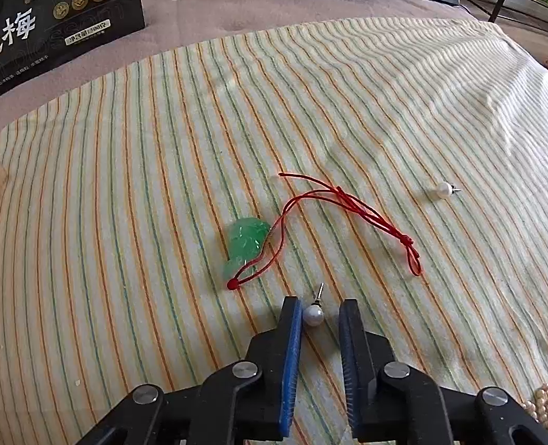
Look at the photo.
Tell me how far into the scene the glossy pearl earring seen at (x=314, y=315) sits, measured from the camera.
12.1 cm

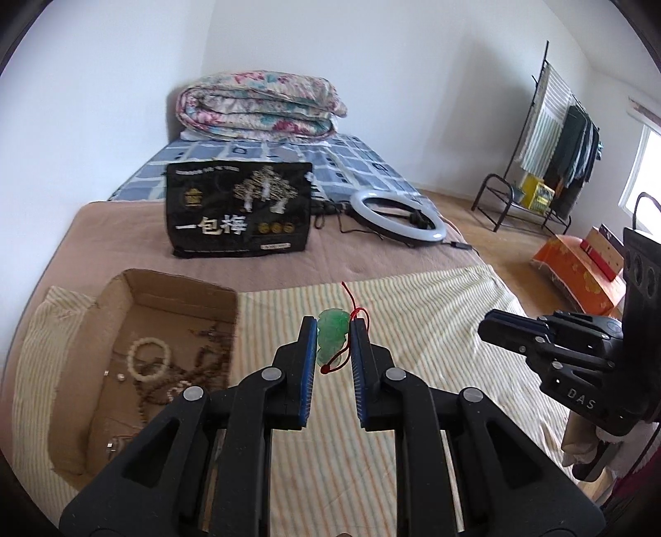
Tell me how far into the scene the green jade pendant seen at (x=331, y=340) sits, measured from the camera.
13.2 cm

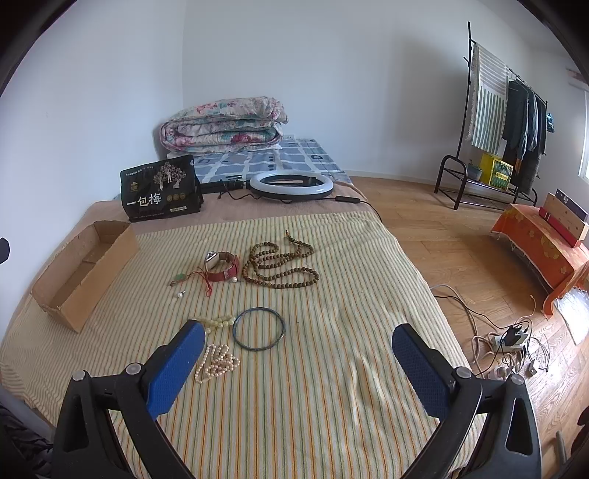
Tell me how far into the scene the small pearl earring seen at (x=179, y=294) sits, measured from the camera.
32.6 cm

